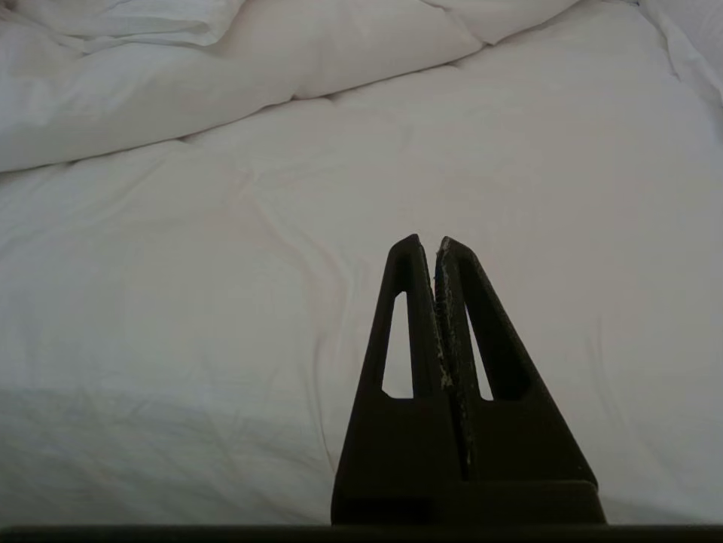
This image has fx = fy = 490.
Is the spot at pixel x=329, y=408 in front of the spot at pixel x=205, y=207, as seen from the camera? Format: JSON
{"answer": true}
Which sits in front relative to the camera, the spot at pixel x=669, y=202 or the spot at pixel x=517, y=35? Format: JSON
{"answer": "spot at pixel x=669, y=202"}
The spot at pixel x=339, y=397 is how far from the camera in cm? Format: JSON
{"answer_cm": 32.3}
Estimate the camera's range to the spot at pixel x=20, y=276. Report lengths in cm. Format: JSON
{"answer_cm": 41.4}
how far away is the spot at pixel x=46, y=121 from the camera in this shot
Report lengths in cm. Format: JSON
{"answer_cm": 48.1}
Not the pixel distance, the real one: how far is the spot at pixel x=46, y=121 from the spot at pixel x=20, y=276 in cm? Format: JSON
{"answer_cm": 16.1}
